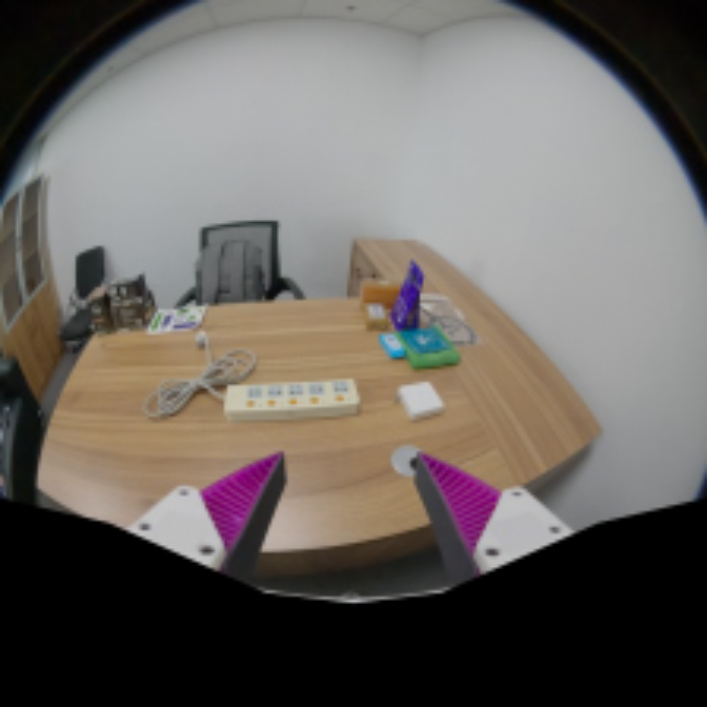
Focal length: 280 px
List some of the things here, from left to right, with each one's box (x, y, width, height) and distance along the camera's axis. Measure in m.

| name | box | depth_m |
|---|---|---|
| black office chair | [177, 221, 129, 85] | 1.224 |
| gray backpack | [196, 240, 69, 63] | 1.117 |
| white power strip | [224, 379, 136, 41] | 0.537 |
| blue small packet | [379, 335, 28, 25] | 0.718 |
| purple snack bag | [391, 259, 32, 72] | 0.765 |
| green box | [395, 325, 66, 44] | 0.698 |
| white square box | [398, 382, 47, 38] | 0.562 |

